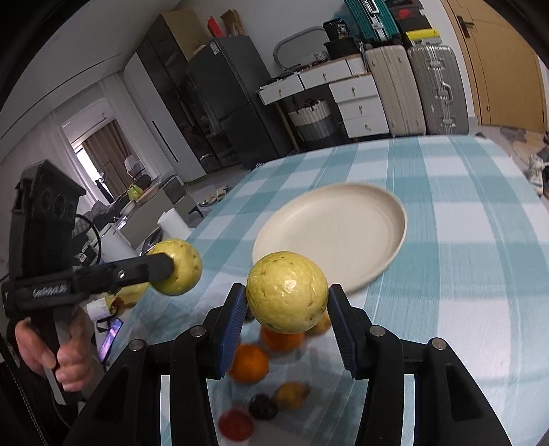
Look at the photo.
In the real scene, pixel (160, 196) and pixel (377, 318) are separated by 1.4m, point to point.
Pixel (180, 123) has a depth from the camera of 2.8m.
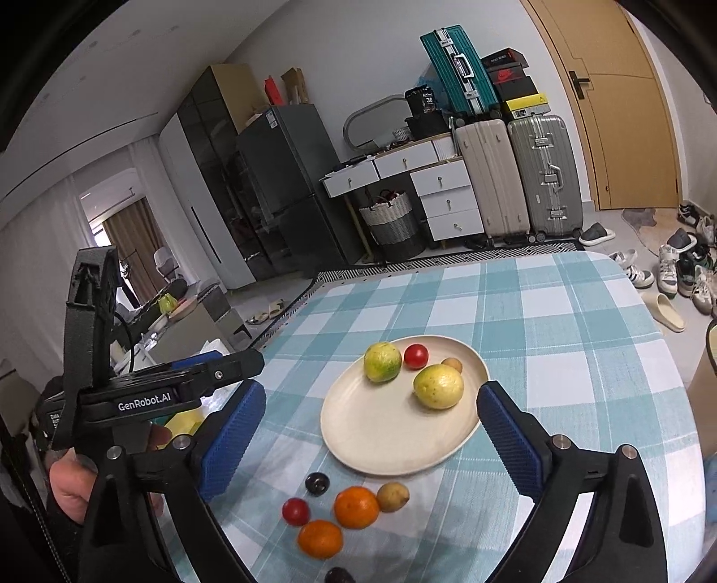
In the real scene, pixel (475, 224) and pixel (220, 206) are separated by 2.8m, point to point.
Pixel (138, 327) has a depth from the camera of 1.2m.
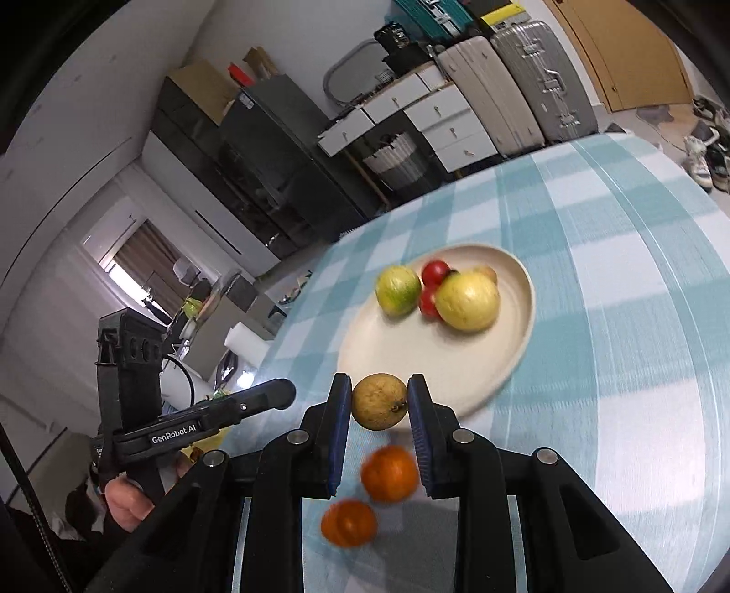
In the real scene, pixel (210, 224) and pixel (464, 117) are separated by 3.1m, point to point.
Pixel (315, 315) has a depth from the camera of 0.5m.
